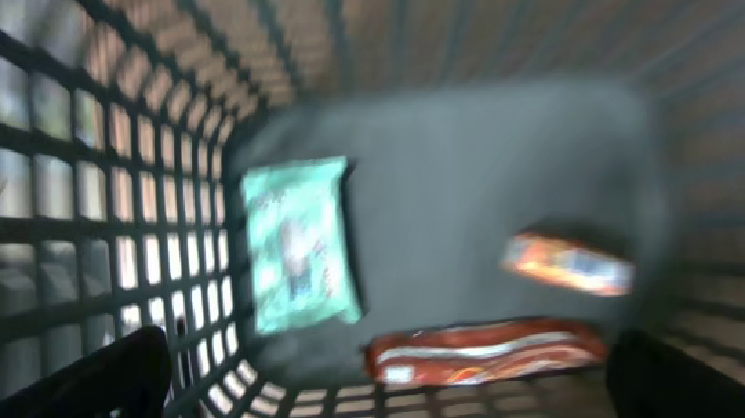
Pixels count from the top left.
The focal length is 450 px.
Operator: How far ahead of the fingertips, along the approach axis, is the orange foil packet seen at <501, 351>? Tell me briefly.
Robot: Still 7.2 inches.
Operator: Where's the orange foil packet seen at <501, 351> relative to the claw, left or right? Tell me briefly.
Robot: Right, as far as I can tell.
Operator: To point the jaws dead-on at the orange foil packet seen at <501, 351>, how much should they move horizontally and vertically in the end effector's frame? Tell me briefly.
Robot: It's 3.5 inches right and 7.2 inches down.
